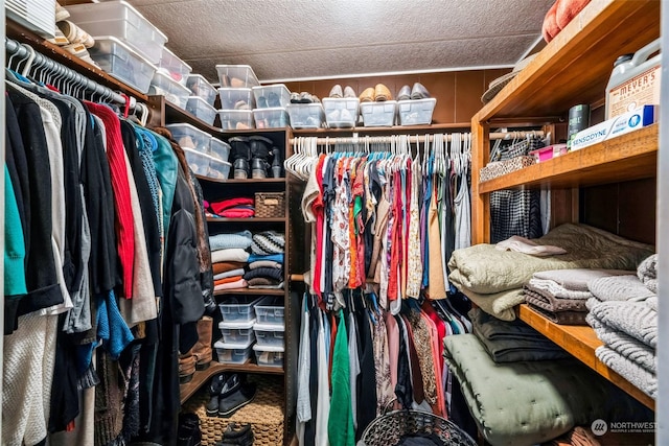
What distance is the pair of shoes on shelf at column 229, row 394 from the camera at (centimetres)? Digits only. Answer: 197
What's the depth of the clothes rod at column 410, row 137 in this frame (centimetres)? Digits only. Answer: 197
How far is the folded blanket at column 522, row 265 from me, looking through this camera (centimetres)? Digits only. Answer: 105
which one closer to camera, the spot at column 262, row 205 or the storage container on top shelf at column 122, row 63? Answer: storage container on top shelf at column 122, row 63
Okay, how far behind the spot at column 535, row 212 does the spot at column 321, row 317 sit (centimetres)? Digits only. Answer: 44
